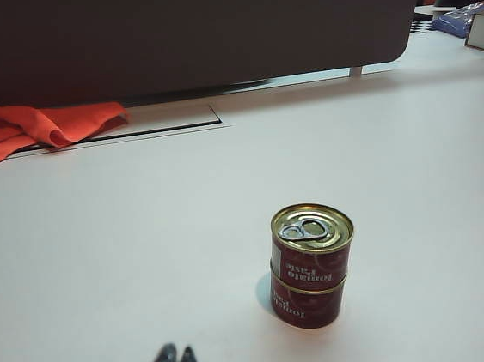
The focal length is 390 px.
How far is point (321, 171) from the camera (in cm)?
47.8
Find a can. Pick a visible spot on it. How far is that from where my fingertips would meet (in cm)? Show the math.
Where the fingertips would meet: pixel (178, 361), depth: about 9.5 cm
Can: pixel (313, 234), depth: about 25.4 cm
Forward = object depth - fingertip depth = 25.4 - 9.5 = 15.9 cm
Right of the fingertips: about 7.3 cm
Down from the fingertips: about -1.9 cm
Total distance = sqrt(forward^2 + right^2 + down^2) = sqrt(15.9^2 + 7.3^2 + (-1.9)^2) = 17.6 cm
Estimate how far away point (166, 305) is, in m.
0.309
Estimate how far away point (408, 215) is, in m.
0.391
